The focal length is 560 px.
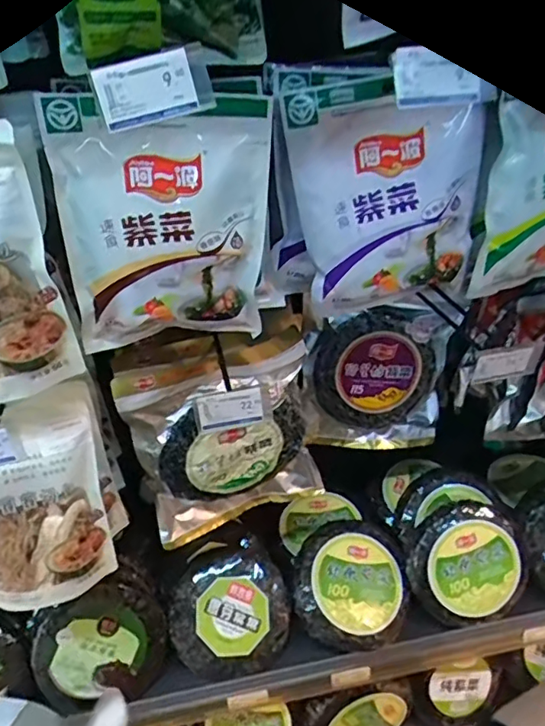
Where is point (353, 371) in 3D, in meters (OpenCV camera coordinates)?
(0.140, 0.015, 0.959)

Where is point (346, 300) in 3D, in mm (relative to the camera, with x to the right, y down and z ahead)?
(87, -73, 655)

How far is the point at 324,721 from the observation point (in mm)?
1067

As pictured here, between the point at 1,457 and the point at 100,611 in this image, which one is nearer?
the point at 1,457

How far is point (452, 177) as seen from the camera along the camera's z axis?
583 millimetres

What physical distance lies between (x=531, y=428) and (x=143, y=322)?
0.635 meters

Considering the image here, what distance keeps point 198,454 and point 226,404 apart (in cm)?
20.9

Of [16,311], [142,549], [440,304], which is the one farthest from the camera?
[142,549]

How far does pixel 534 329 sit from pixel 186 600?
2.408 ft

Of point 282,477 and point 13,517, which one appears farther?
point 282,477

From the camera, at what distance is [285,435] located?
32.28 inches

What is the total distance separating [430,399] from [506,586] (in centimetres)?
35.2

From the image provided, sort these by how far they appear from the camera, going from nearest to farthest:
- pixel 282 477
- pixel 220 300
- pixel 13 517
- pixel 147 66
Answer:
pixel 147 66
pixel 220 300
pixel 13 517
pixel 282 477

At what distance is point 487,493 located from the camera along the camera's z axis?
3.481 feet

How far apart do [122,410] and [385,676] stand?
0.742 m

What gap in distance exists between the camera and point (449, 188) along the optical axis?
58.9cm

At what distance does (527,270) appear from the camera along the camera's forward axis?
68.4 centimetres

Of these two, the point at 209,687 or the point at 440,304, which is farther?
the point at 209,687

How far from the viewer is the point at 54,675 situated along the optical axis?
881 millimetres

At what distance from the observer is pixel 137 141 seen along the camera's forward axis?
1.679ft

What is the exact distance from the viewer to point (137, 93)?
1.266 feet

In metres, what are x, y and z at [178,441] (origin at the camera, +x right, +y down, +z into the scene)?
(-0.125, 0.106, 0.745)

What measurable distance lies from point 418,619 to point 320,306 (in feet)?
2.081
